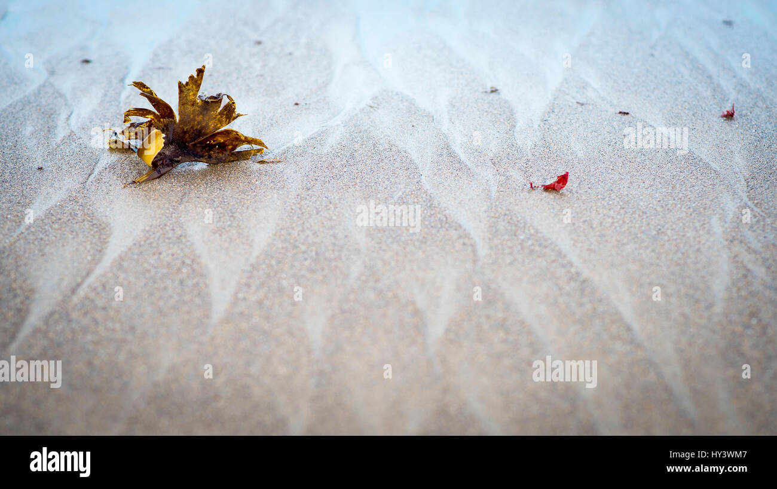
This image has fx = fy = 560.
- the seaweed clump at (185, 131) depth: 47 cm.
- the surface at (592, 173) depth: 48 cm.
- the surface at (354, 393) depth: 33 cm.
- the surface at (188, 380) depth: 34 cm.
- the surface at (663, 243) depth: 41 cm.
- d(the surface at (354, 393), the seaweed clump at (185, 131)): 28 cm.
